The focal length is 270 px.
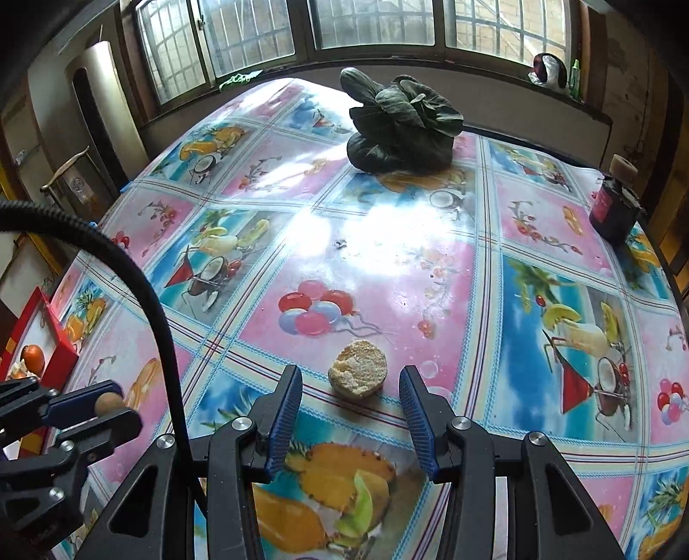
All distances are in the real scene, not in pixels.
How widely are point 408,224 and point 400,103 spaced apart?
0.523ft

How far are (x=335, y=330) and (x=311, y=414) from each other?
4.9cm

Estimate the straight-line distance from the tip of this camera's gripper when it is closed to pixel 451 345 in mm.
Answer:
58

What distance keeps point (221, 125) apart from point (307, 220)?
269 mm

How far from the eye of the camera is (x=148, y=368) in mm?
147

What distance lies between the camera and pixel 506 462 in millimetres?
61

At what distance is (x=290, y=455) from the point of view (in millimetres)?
113

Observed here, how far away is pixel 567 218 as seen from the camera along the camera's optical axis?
0.197 m

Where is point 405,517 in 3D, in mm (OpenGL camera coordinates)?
(27, -95, -90)

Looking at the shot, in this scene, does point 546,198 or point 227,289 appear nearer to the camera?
point 227,289

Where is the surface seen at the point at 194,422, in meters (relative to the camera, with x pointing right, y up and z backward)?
(-0.088, -0.067, -0.124)

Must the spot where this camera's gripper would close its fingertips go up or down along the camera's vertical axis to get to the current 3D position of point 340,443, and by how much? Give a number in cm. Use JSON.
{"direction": "down", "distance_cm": 2.9}

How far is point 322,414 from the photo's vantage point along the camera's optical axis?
12.4cm

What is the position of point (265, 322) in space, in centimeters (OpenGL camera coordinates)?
(-5.0, -1.0, -15.9)

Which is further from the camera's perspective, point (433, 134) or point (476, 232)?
point (433, 134)

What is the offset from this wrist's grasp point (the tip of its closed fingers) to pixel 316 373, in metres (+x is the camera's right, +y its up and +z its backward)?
(-0.017, 0.001, -0.007)

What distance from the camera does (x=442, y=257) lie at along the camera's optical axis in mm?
175

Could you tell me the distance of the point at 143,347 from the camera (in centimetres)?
15.7

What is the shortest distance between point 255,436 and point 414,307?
0.371ft

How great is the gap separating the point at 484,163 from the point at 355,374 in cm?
30.7

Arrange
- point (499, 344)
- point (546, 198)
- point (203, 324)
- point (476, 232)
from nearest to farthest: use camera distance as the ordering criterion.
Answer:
1. point (499, 344)
2. point (203, 324)
3. point (476, 232)
4. point (546, 198)

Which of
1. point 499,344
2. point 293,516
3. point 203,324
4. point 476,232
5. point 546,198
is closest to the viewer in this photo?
point 293,516

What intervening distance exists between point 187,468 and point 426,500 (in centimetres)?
10.0

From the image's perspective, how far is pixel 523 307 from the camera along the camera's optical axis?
14.4 centimetres

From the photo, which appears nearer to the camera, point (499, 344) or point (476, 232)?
point (499, 344)

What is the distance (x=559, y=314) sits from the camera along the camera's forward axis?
0.451 ft

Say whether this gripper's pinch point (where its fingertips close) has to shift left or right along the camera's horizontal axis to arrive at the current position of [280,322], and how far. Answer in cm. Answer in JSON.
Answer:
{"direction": "left", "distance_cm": 4.1}
